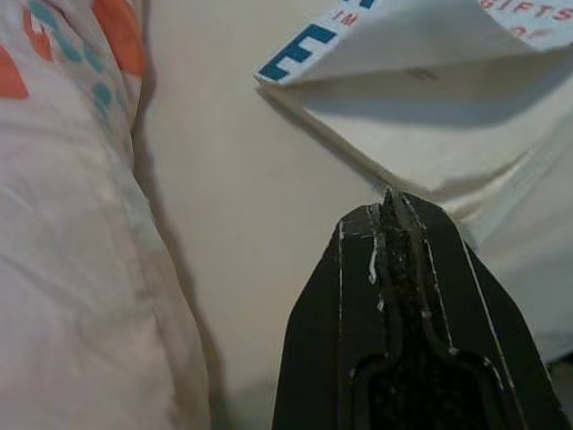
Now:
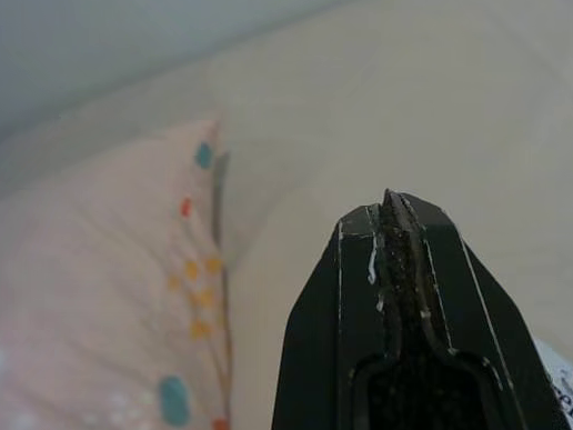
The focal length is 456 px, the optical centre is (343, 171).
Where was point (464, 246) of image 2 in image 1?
on the gripper
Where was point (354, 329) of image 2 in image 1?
on the gripper
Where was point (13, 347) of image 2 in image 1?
out of view
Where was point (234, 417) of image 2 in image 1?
[153, 33]
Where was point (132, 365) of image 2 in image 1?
out of view
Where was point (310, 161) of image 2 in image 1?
out of view
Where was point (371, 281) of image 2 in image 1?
on the gripper
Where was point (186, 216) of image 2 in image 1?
out of view
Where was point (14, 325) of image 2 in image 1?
out of view
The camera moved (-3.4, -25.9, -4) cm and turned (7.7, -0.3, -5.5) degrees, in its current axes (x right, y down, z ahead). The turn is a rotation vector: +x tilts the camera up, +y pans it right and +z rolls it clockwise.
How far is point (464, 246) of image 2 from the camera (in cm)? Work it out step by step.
Match in image 1: it moves with the camera, so can't triangulate
Depth by eye: about 7.6 cm
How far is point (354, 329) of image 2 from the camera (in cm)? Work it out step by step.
Match in image 1: it moves with the camera, so can't triangulate
Depth by eye: about 6.4 cm
